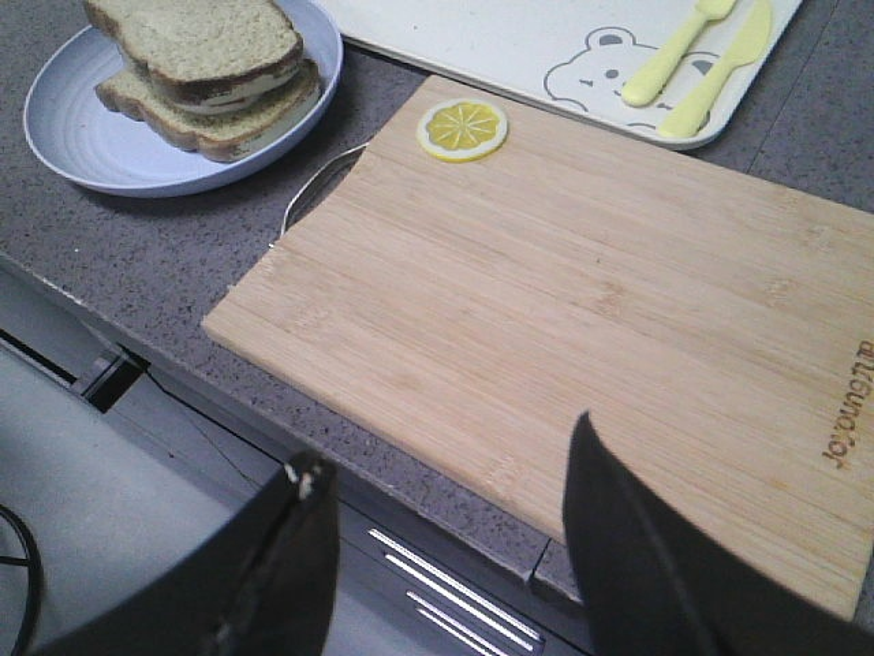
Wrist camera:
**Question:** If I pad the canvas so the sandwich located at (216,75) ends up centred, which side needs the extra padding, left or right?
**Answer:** Left.

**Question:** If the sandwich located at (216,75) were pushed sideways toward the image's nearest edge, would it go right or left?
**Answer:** Left.

